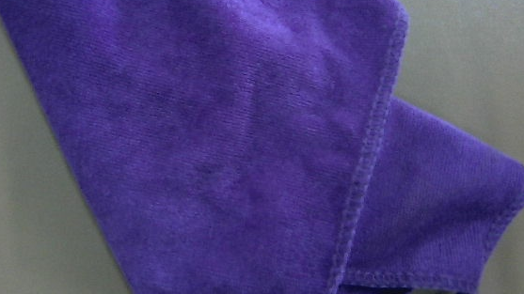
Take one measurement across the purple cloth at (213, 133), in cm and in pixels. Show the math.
Real span ≈ 13.4 cm
Endpoints: (86, 197), (404, 39)
Span in pixels = √((404 − 86)² + (197 − 39)²) = 355 px
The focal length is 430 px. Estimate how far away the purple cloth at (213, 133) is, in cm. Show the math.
Distance = focal length × real span ÷ span in pixels = 430 × 13.4 ÷ 355 = 16.2 cm
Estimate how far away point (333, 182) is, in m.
0.160
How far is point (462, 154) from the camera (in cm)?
17.2
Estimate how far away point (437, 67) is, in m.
0.187
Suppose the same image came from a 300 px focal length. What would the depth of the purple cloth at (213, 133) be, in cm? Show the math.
Distance = focal length × real span ÷ span in pixels = 300 × 13.4 ÷ 355 = 11.3 cm
